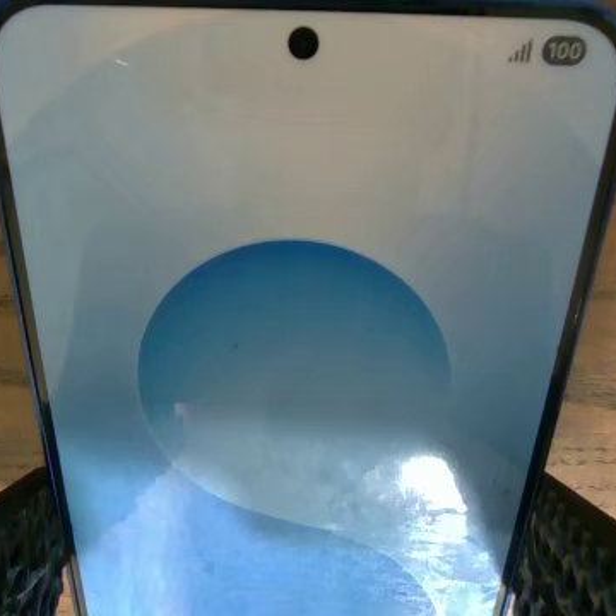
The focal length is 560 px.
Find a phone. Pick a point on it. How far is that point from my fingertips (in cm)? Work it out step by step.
Where the fingertips would meet: pixel (291, 505), depth ~ 9.5 cm
Phone: pixel (305, 177), depth ~ 6.4 cm
Ahead = object depth - fingertip depth = 6.4 - 9.5 = -3.1 cm
Right of the fingertips ~ 0.2 cm
Down from the fingertips ~ -4.9 cm
Total distance = sqrt(ahead**2 + right**2 + down**2) = sqrt((-3.1)**2 + 0.2**2 + (-4.9)**2) = 5.8 cm
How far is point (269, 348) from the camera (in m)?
0.073
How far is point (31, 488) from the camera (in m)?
0.085
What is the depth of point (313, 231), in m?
0.067
